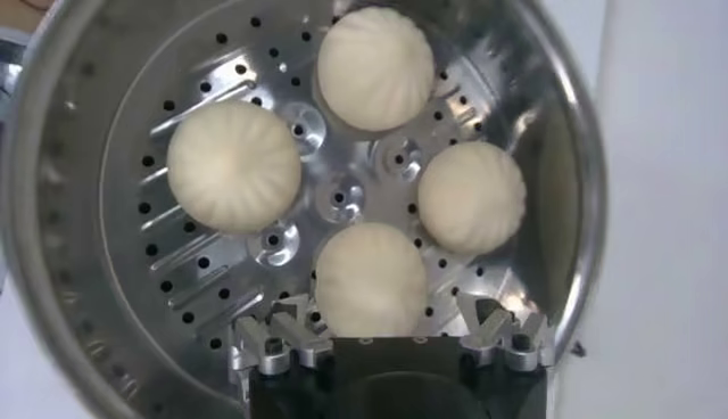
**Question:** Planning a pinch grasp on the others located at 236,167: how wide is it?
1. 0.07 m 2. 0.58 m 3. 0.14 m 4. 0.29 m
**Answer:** 1

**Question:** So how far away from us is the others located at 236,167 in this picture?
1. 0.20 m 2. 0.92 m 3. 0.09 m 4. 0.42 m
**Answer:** 1

